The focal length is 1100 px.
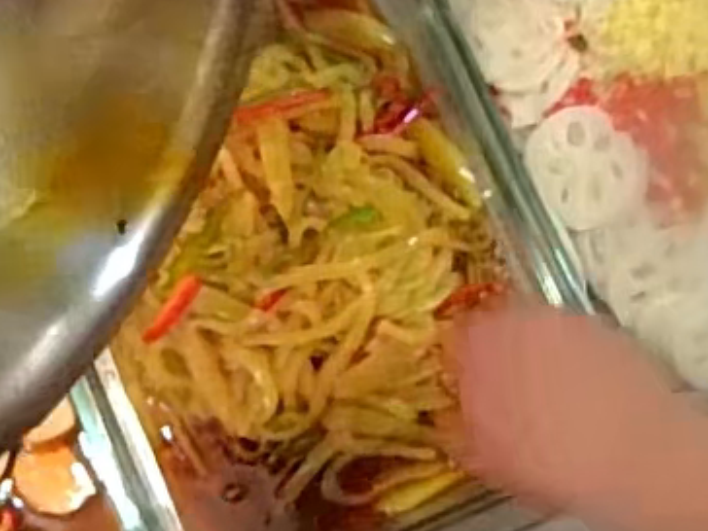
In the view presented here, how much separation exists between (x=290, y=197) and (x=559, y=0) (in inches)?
7.37

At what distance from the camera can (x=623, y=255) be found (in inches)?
23.18

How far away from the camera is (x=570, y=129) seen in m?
0.590

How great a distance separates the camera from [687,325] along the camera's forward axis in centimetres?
59.1

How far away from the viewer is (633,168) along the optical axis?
0.581m

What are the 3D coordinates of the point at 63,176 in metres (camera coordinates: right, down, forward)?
(-0.121, -0.037, 0.456)

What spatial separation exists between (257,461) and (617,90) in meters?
0.275

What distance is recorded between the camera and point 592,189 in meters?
0.584

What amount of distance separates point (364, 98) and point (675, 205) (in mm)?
175

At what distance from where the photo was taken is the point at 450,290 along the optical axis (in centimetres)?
59.2

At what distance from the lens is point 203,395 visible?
0.580m

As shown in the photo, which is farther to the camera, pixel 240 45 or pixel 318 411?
pixel 318 411

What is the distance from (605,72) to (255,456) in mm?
278

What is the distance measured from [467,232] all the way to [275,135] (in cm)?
12.0

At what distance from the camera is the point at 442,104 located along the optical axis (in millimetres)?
615

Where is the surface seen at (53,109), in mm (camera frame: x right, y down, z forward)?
(-124, -64, 455)

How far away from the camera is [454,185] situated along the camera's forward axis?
0.609 m

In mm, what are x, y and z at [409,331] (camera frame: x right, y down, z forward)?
(29, 35, 574)

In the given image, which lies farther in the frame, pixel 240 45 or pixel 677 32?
pixel 677 32

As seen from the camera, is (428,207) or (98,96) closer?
(98,96)

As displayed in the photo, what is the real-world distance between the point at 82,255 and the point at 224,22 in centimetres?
11.9
